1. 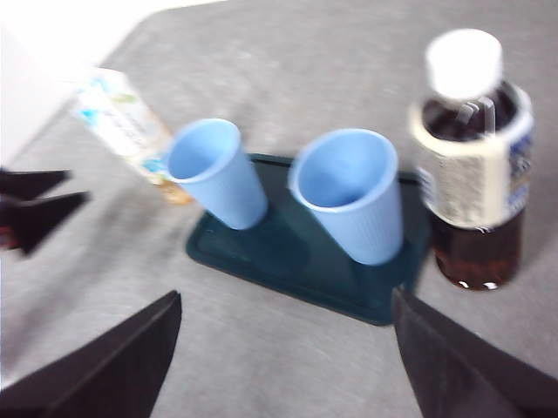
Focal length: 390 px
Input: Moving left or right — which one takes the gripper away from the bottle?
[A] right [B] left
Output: B
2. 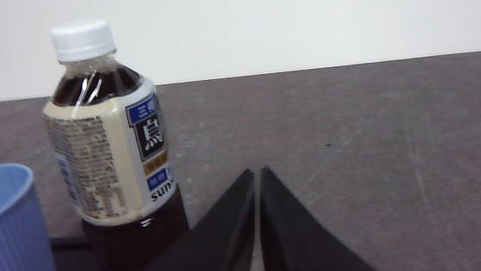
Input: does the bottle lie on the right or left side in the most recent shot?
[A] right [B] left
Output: B
